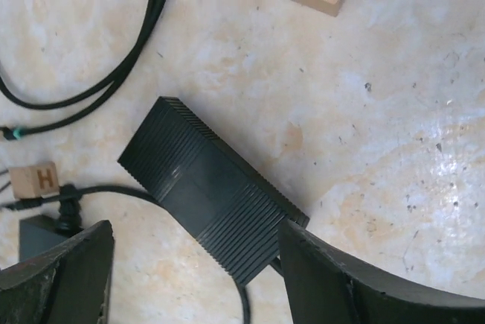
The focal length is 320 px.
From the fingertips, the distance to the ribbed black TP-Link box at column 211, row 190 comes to 9 centimeters.
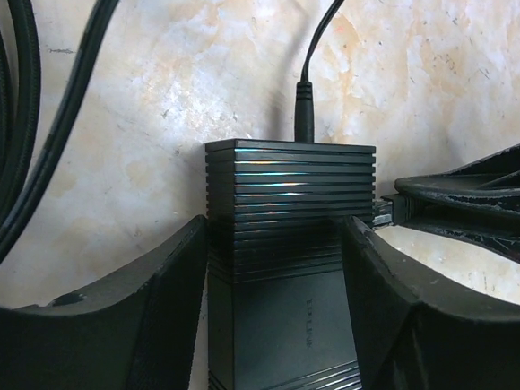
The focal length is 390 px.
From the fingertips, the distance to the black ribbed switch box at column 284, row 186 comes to 2 centimeters.
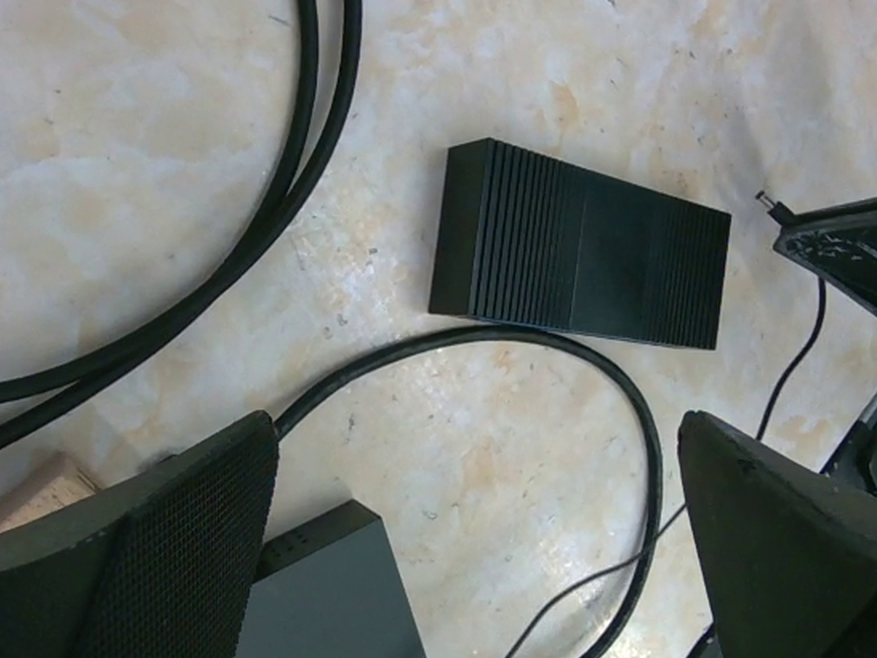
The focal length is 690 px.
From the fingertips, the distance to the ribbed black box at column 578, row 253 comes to 15 centimeters.
